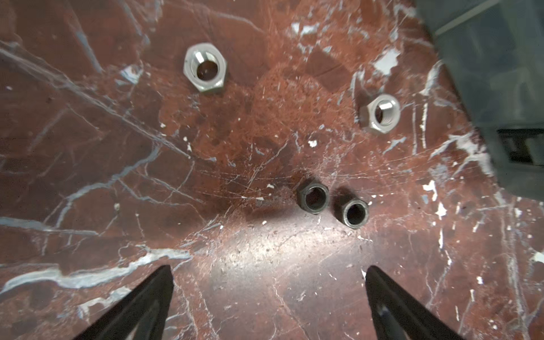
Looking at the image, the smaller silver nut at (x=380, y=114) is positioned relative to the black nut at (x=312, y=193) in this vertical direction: up.
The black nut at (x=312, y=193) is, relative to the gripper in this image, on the right.
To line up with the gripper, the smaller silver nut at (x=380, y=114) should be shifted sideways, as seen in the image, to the left.
